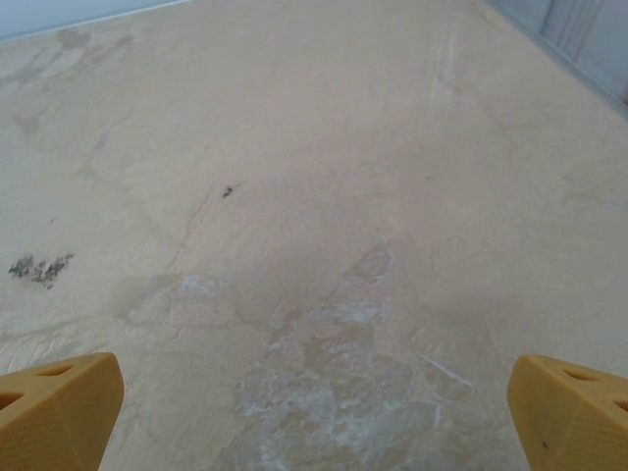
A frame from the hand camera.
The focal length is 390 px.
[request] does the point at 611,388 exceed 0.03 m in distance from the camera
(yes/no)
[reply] yes
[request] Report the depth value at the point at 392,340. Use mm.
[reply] The depth is 153 mm.
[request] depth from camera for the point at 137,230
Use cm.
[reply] Close to 19.9 cm.
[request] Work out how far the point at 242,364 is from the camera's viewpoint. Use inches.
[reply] 6.0 in from the camera.
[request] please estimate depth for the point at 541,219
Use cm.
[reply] The depth is 17.9 cm.
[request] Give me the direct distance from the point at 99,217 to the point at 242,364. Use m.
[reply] Approximately 0.118 m.
